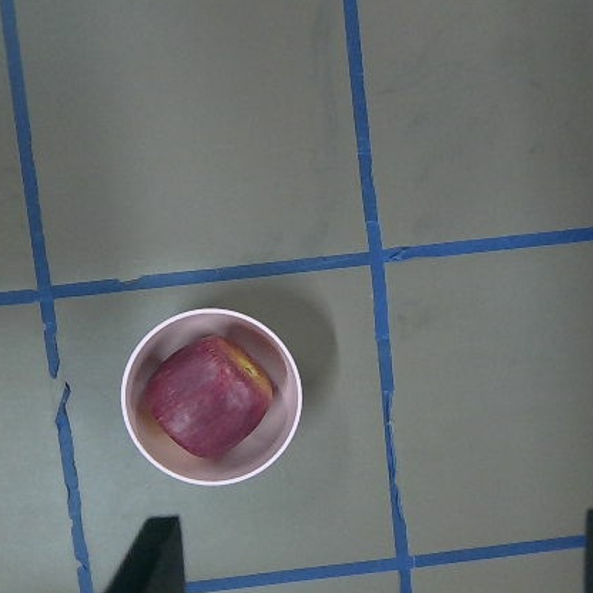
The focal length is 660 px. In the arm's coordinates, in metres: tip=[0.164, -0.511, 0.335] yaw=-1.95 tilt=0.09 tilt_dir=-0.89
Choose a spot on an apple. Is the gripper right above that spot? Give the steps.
Apple: pixel (208, 394)
Going straight down, the gripper lands at: (331, 355)
Error right in the image ≈ -0.087 m
Error up in the image ≈ -0.020 m
Image right, in the arm's axes = (cos(yaw), sin(yaw)) = (cos(-1.95), sin(-1.95)) = (-0.370, -0.929)
Image up, in the arm's axes = (-sin(yaw), cos(yaw)) = (0.929, -0.370)
Move = error right × image right + error up × image up = -0.087 × (-0.370, -0.929) + (-0.020) × (0.929, -0.370) = (0.014, 0.088) m
New position = tip + move = (0.164, -0.511) + (0.014, 0.088) = (0.178, -0.423) m
Distance to move = √(0.014² + 0.088²) = 0.089 m
Lined up (within 0.02 m)? 0.089 ≥ 0.02, so no
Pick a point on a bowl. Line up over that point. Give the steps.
Bowl: pixel (260, 451)
Going straight down, the gripper lands at: (331, 355)
Error right in the image ≈ -0.054 m
Error up in the image ≈ -0.065 m
Image right, in the arm's axes = (cos(yaw), sin(yaw)) = (cos(-1.95), sin(-1.95)) = (-0.370, -0.929)
Image up, in the arm's axes = (-sin(yaw), cos(yaw)) = (0.929, -0.370)
Move = error right × image right + error up × image up = -0.054 × (-0.370, -0.929) + (-0.065) × (0.929, -0.370) = (-0.040, 0.074) m
New position = tip + move = (0.164, -0.511) + (-0.040, 0.074) = (0.124, -0.437) m
Distance to move = √((-0.040)² + 0.074²) = 0.084 m
Already lined up (within 0.02 m)? 0.084 ≥ 0.02, so no
